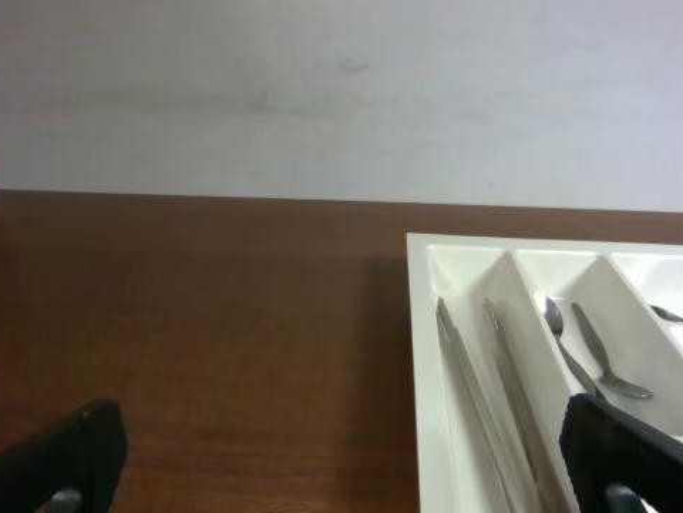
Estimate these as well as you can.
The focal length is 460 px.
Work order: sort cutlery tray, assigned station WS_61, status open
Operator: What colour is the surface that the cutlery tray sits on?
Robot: Dark reddish brown
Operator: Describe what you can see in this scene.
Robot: A divided tray holding metal cutlery sits on a table at the right side of the view, partly cut off by the edge of the photo. The rest of the tabletop is mostly bare, with a plain pale wall behind it. Dark gripper fingers reach in from the lower corners.
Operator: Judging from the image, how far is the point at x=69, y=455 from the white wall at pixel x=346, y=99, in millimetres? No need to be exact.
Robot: about 537 millimeters
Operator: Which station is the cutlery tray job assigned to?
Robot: The job is assigned to station WS_61.
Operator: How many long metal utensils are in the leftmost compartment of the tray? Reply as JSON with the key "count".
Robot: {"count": 2}
